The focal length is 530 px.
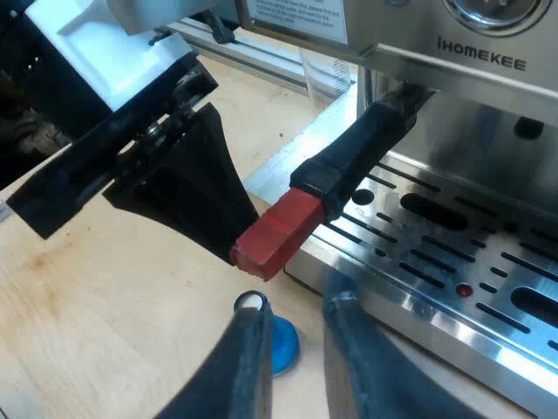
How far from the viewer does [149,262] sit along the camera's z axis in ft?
1.694

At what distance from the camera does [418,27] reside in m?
0.237

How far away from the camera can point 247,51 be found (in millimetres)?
699

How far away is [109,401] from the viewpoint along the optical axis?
1.393 ft

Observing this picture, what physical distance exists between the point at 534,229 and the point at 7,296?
472 mm

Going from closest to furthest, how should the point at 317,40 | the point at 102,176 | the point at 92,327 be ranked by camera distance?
the point at 102,176, the point at 317,40, the point at 92,327

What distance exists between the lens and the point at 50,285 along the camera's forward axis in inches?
20.37

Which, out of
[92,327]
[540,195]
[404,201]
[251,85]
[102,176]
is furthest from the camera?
[251,85]

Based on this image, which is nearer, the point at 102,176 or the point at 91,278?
the point at 102,176

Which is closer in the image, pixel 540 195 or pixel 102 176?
pixel 102 176

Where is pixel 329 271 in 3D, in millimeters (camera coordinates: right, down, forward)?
(33, 41, 414)

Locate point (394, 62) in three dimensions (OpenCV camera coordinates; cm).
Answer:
(5.2, -7.6, 26.0)

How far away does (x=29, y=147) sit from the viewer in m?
1.899

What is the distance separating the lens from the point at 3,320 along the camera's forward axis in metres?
0.498

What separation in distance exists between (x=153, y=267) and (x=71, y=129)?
0.955 ft

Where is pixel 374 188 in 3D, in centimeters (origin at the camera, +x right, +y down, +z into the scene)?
(7.4, -2.6, 45.0)

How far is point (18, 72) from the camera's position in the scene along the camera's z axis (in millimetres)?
224

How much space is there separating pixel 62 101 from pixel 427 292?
26.4 centimetres

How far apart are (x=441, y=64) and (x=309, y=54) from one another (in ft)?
0.970

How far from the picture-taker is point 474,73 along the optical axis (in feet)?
0.761

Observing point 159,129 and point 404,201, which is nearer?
point 159,129

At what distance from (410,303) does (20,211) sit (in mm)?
264

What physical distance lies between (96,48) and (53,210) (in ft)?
0.238
